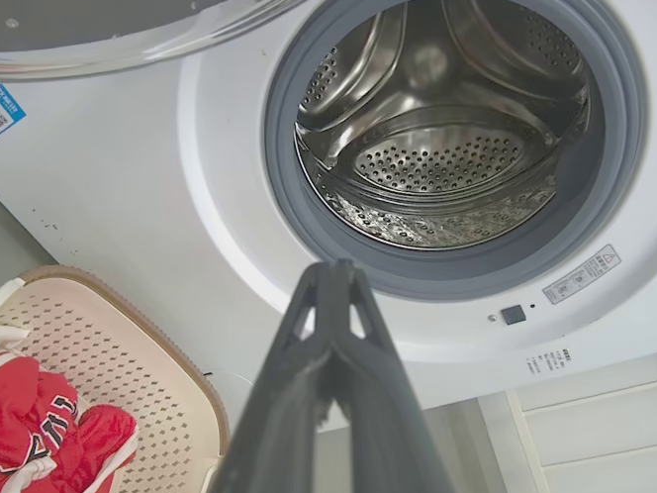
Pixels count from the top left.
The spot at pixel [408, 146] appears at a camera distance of eighty-six centimetres.
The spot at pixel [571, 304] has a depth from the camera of fifty-two centimetres.
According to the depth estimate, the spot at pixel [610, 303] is fifty centimetres from the camera.
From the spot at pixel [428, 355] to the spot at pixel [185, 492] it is thirty-one centimetres.
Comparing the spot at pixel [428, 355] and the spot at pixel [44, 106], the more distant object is the spot at pixel [428, 355].
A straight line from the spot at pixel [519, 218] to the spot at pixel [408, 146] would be thirty-seven centimetres long.
